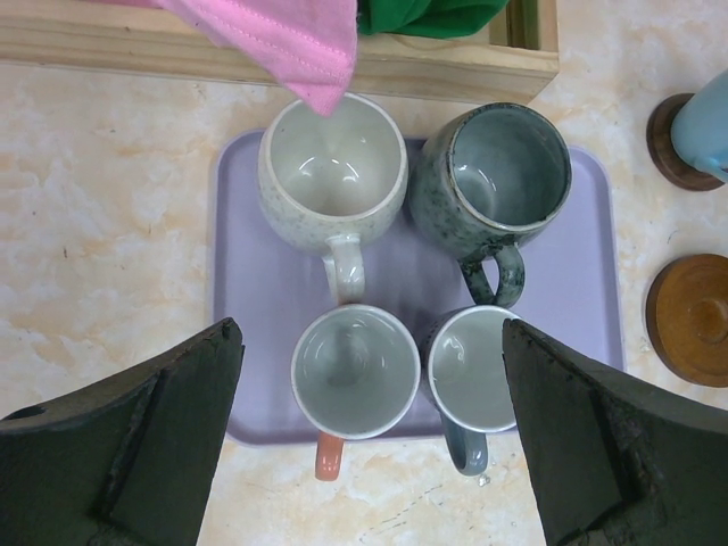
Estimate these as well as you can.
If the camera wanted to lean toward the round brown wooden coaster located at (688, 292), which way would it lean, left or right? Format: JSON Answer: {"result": "right"}
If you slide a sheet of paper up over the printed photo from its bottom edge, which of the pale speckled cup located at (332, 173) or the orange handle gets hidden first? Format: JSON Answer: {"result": "the orange handle"}
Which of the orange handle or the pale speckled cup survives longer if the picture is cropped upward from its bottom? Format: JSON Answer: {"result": "the pale speckled cup"}
